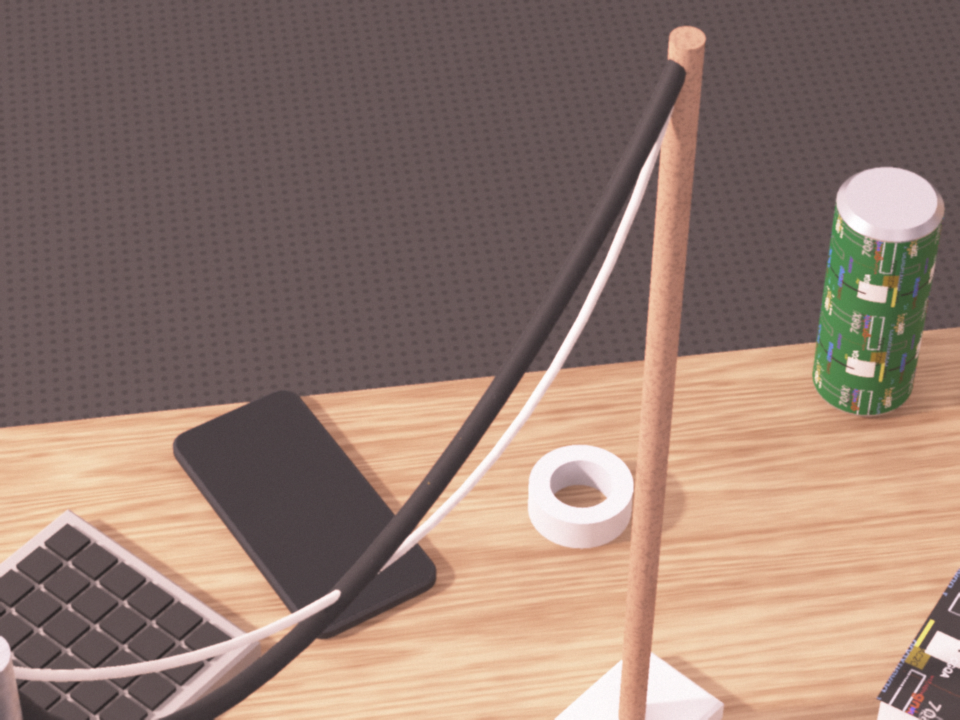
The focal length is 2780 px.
farther of the can at (876, 290) and the spot at pixel (810, 323)	spot at pixel (810, 323)
closest between the spot at pixel (598, 0) and the spot at pixel (143, 680)	spot at pixel (143, 680)
3D dist the can at (876, 290) to the phone at (297, 506) (feet)	1.0
lens-to-spot at pixel (952, 581) distance (feet)	4.4
measured depth of the phone at (297, 506) (feet)	4.6
estimated depth of the spot at pixel (764, 674) (feet)	4.4
depth at the spot at pixel (247, 449) (feet)	4.7
